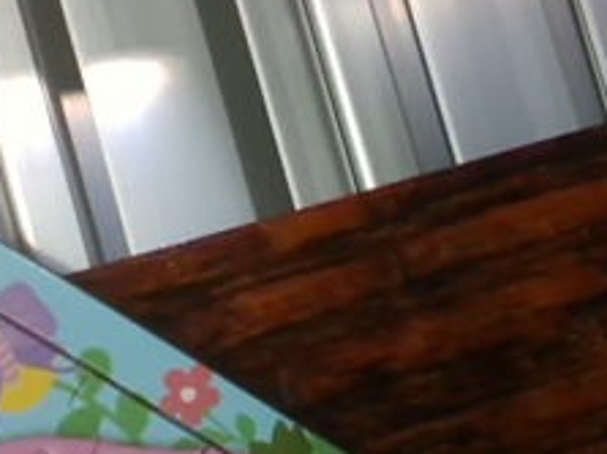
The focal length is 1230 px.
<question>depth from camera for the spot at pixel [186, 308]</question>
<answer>28.5 cm</answer>
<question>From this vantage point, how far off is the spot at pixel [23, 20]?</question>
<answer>29.7 cm</answer>
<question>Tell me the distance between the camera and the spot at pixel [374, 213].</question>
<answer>28.7 cm</answer>
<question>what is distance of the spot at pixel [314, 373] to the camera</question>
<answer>28.2 cm</answer>
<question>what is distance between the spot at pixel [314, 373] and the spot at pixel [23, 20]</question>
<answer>10.8 cm</answer>
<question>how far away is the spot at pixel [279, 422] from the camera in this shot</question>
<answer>27.6 cm</answer>
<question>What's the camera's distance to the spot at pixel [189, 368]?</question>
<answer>27.8 cm</answer>
